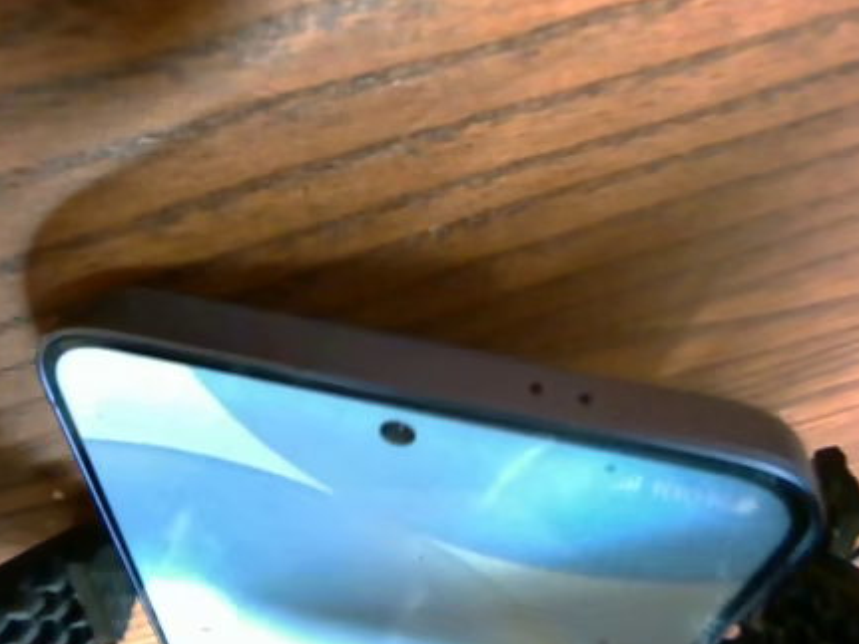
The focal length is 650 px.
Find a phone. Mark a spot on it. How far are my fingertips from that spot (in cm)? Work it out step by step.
Where the fingertips would meet: at (392, 555), depth ≈ 9.5 cm
Phone: at (407, 511), depth ≈ 7.7 cm
Forward = object depth − fingertip depth = 7.7 − 9.5 = -1.8 cm
Right of the fingertips ≈ 0.2 cm
Down from the fingertips ≈ -1.2 cm
Total distance = √(forward² + right² + down²) = √((-1.8)² + 0.2² + (-1.2)²) = 2.2 cm
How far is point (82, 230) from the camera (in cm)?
6.6
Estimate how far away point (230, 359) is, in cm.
6.6
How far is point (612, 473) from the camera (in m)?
0.07
